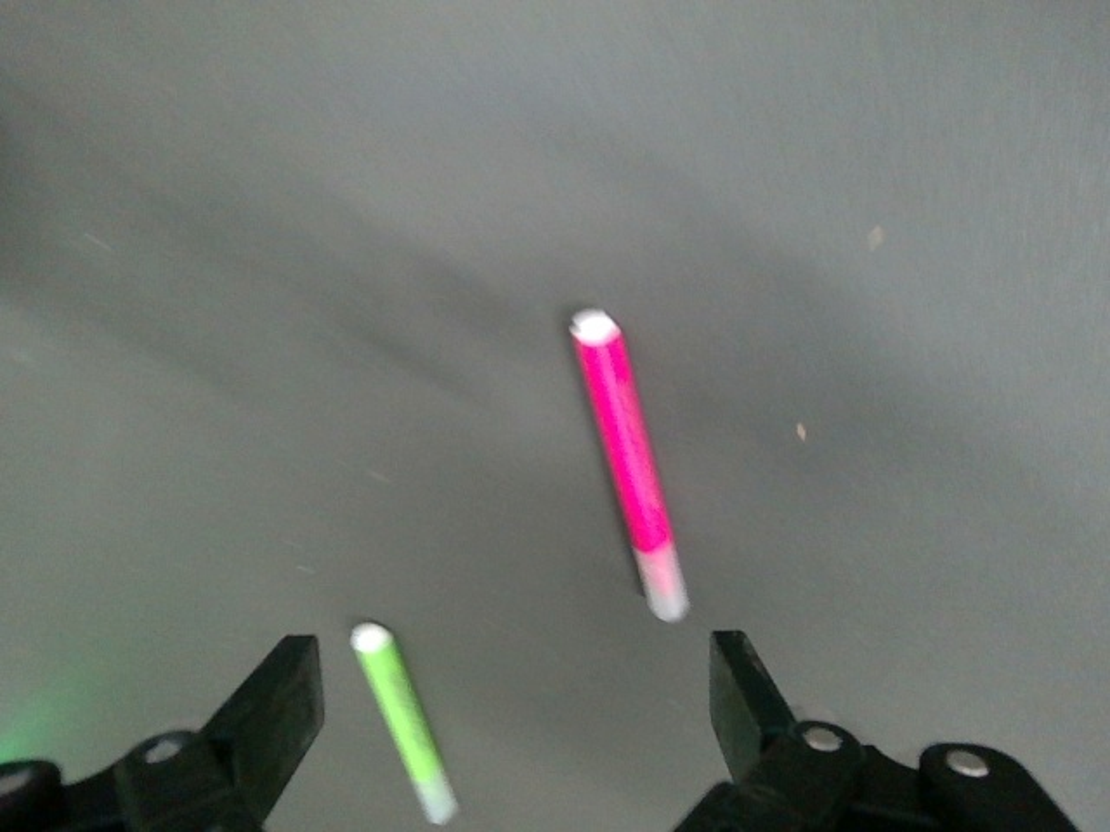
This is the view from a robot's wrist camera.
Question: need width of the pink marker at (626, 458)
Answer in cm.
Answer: 1.6 centimeters

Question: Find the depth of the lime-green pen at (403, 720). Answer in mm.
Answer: 331 millimeters

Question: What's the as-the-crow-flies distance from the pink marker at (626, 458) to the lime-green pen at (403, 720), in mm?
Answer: 189 millimeters

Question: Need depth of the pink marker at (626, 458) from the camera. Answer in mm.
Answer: 247 millimeters

